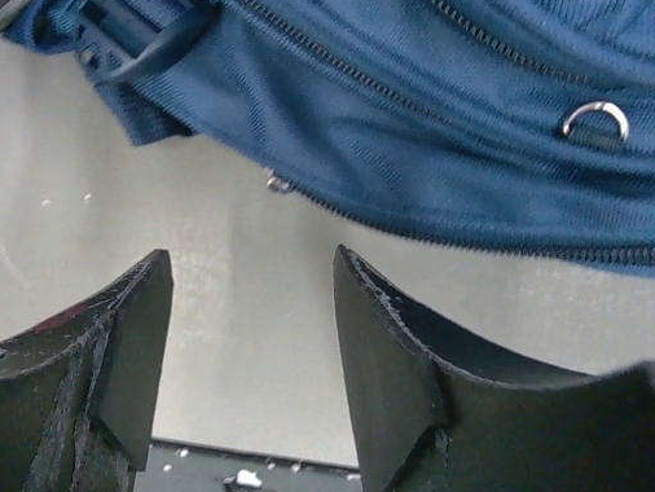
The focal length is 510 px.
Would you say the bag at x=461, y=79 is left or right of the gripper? right
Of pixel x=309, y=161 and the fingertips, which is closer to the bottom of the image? the fingertips
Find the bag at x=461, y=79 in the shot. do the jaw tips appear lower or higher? lower
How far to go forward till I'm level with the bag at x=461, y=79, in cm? 1.3 centimetres
